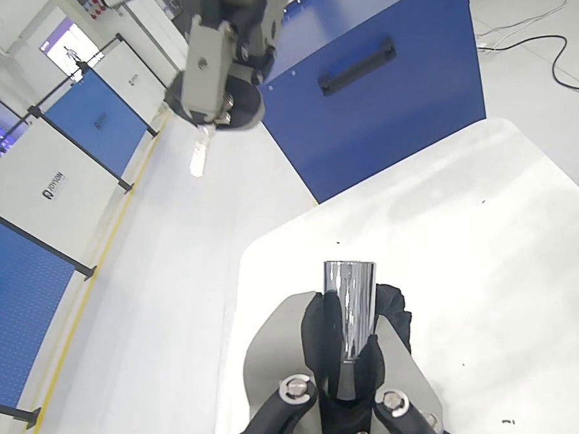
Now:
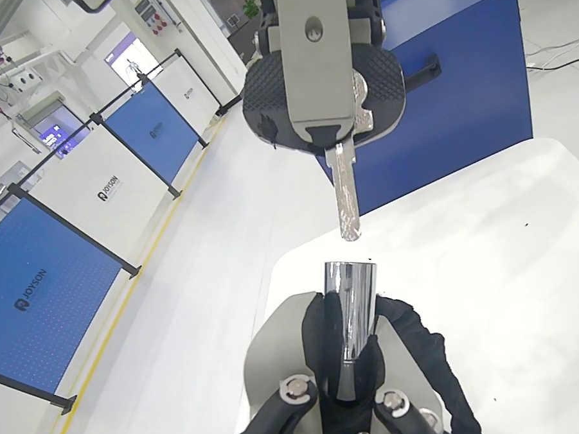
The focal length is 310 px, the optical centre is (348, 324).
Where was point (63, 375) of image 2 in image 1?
[24, 387]
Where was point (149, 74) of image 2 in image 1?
[89, 61]
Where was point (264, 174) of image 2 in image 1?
[221, 162]
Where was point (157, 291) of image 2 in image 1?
[116, 292]
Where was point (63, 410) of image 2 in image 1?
[27, 424]
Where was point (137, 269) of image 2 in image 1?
[92, 270]
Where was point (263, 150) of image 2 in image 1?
[217, 137]
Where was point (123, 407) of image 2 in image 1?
[92, 415]
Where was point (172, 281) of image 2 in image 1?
[131, 280]
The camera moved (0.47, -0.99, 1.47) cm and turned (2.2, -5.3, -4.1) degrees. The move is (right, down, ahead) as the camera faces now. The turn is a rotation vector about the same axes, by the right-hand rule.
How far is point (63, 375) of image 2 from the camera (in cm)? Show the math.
Same point in image 1: (24, 387)
Lens distortion: too large to triangulate
Depth by eye ≈ 238.8 cm
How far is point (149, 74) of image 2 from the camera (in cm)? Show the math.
Same point in image 1: (89, 61)
Lens distortion: too large to triangulate
Depth by eye ≈ 407.7 cm
